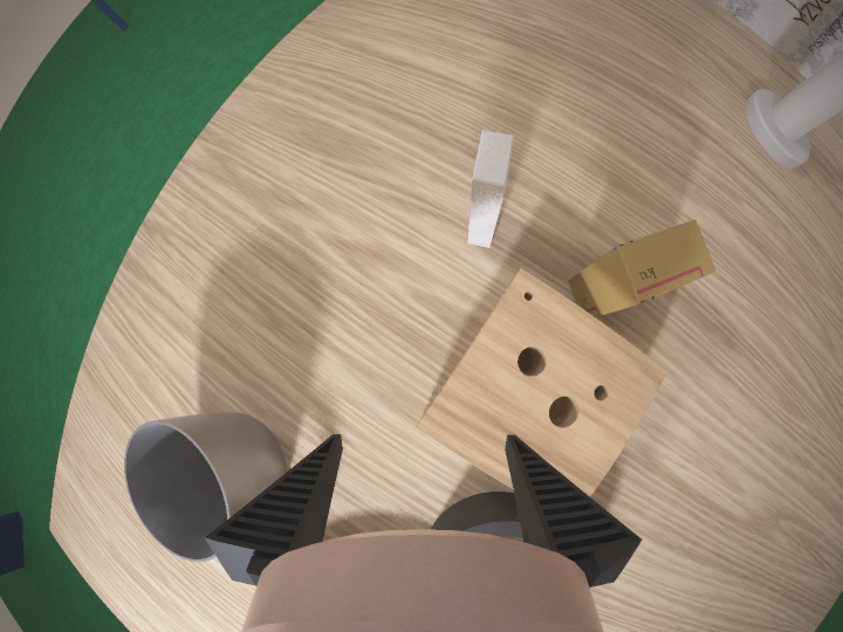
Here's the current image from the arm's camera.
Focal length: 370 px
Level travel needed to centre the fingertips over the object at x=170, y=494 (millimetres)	158mm
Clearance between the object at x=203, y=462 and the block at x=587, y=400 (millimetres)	103mm
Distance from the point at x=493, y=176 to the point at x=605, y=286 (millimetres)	85mm
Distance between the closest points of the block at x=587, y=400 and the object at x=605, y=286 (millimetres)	4mm
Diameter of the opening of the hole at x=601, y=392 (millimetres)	9mm
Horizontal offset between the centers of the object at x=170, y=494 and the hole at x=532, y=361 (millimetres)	219mm
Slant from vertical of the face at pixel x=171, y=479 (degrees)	3°
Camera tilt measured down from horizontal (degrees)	82°
